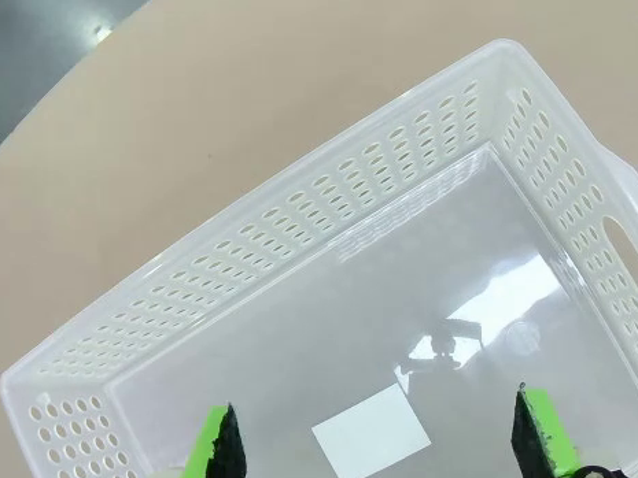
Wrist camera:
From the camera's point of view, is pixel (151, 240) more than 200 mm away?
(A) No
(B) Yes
B
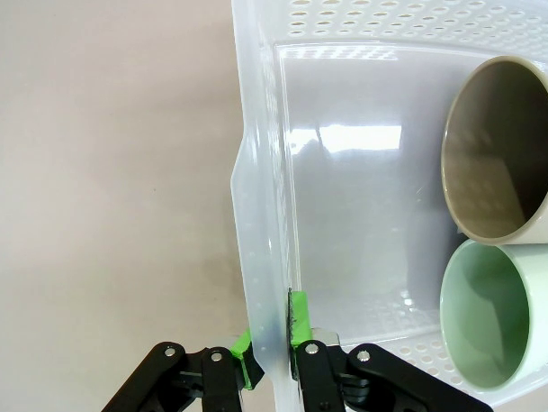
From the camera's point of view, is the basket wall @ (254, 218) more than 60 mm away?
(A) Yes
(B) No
A
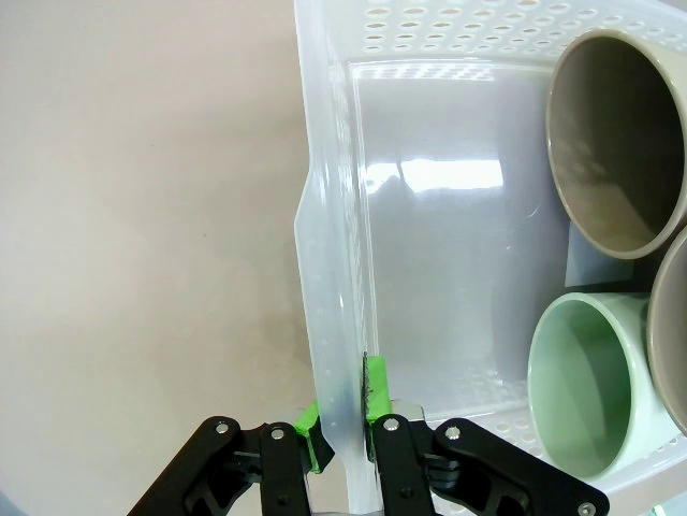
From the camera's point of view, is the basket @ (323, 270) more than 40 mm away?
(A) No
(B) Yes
B
